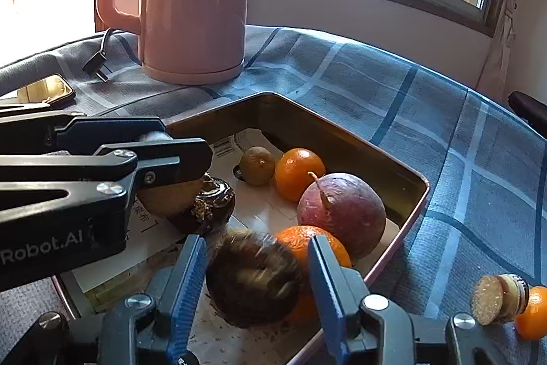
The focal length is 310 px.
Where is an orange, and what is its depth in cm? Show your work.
Position in the image: (290, 176)
Edges: (277, 191), (314, 153)
Size in the image = √((314 − 277)² + (191 − 153)²) = 53 px
Actual size ≈ 3.5 cm
Distance = focal length × actual size / size in the image = 310 × 3.5 / 53 = 20.5 cm
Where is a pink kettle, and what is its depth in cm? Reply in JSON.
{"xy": [188, 25], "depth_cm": 32.0}
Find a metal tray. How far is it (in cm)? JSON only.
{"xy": [285, 122], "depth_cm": 24.6}
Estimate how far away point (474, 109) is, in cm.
29.3
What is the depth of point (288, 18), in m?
1.12
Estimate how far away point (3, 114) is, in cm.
10.6
